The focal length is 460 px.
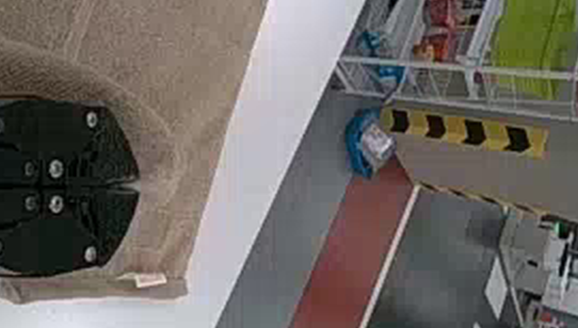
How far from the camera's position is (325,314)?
7.902 ft

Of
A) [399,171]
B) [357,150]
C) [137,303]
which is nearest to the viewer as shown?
[137,303]

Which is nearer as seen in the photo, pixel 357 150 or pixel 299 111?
pixel 299 111

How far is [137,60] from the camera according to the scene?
1.029 feet

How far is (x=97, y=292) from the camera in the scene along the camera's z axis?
30.7 cm

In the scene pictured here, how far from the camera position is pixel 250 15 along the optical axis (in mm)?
385

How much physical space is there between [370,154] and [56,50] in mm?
2010

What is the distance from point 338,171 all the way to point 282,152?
1769 millimetres

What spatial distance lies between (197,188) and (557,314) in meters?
13.676

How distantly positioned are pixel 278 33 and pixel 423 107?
78.16 inches

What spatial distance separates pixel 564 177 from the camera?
2.167 m

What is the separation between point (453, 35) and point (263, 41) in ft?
4.892

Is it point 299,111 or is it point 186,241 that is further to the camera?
point 299,111

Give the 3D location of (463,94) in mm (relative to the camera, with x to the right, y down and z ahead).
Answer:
(821, -324, 2179)

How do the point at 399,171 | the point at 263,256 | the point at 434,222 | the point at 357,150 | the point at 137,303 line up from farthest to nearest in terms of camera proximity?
the point at 434,222, the point at 399,171, the point at 357,150, the point at 263,256, the point at 137,303

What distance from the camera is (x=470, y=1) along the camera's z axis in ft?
8.086

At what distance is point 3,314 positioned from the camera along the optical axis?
274 millimetres

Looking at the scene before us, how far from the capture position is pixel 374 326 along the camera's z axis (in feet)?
9.980

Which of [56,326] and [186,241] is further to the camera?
[186,241]

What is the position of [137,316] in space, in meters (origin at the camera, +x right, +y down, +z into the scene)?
(-0.118, 0.119, 0.357)

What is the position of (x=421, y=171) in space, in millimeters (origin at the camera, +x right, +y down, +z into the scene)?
(798, 47, 2790)

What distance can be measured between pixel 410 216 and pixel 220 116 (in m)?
2.973

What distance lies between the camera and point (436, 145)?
2.446m
